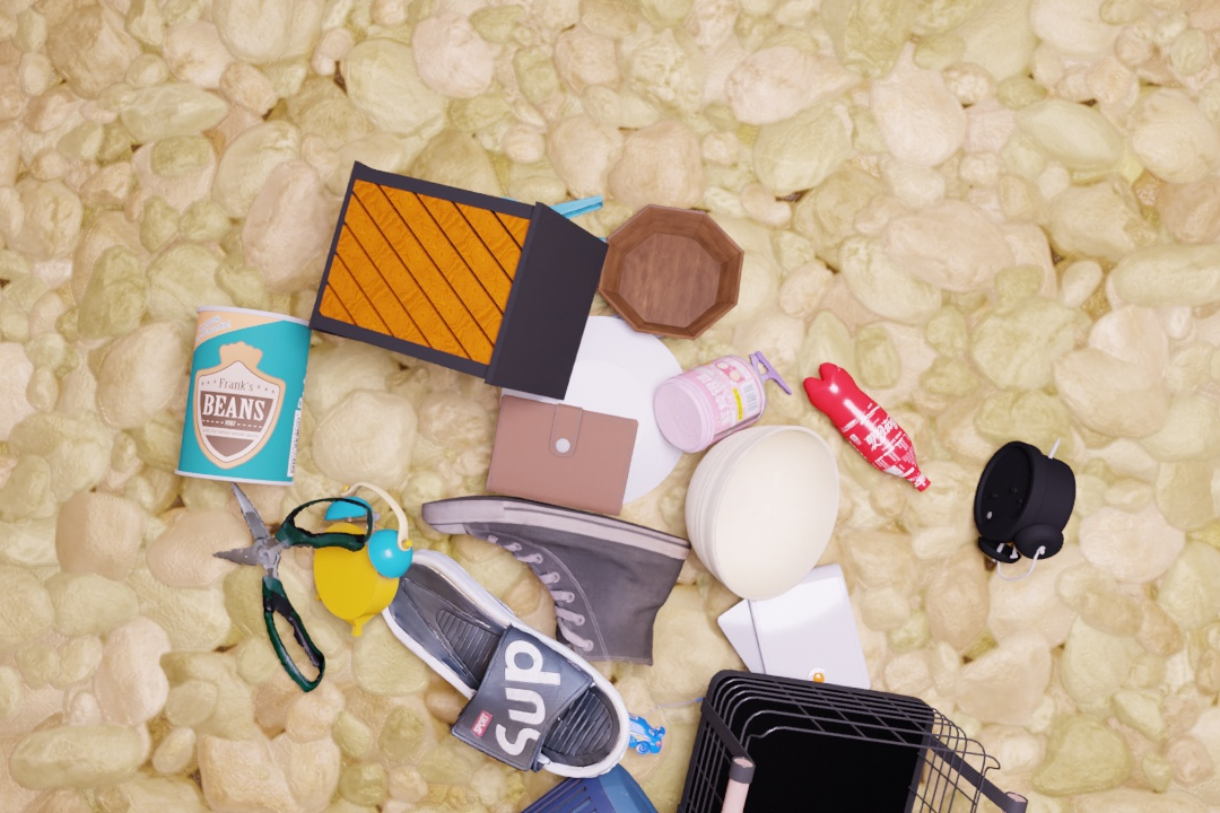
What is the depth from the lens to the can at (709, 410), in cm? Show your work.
Opposite edges: (656, 423), (766, 379)
Physical size across the view: about 10.2 cm
Apparent size = sqrt((766 - 656)^2 + (423 - 379)^2) = 118 px
Focal length: about 1040 px
Distance from the camera = focal length * physical size / apparent size = 1040 * 10.2 / 118 = 89.9 cm
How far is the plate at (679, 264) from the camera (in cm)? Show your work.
Opposite edges: (600, 271), (741, 271)
Physical size across the view: about 12.6 cm
Apparent size = 741 - 600 = 141 px
Distance from the camera = focal length * physical size / apparent size = 1040 * 12.6 / 141 = 92.9 cm
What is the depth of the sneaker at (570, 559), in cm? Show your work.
Opposite edges: (421, 511), (674, 588)
Physical size across the view: about 22.9 cm
Apparent size = sqrt((674 - 421)^2 + (588 - 511)^2) = 264 px
Distance from the camera = focal length * physical size / apparent size = 1040 * 22.9 / 264 = 90.2 cm
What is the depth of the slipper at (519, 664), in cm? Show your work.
Opposite edges: (392, 598), (614, 768)
Physical size across the view: about 23.2 cm
Apparent size = sqrt((614 - 392)^2 + (768 - 598)^2) = 280 px
Distance from the camera = focal length * physical size / apparent size = 1040 * 23.2 / 280 = 86.2 cm
